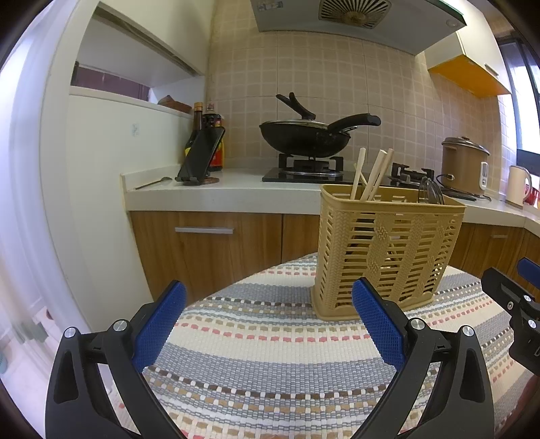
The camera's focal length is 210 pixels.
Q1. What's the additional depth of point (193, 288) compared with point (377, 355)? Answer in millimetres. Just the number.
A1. 357

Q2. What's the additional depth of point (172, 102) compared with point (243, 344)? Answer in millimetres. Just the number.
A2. 505

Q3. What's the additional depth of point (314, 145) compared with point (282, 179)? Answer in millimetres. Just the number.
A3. 87

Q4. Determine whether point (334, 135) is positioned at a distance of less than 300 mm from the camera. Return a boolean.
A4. False

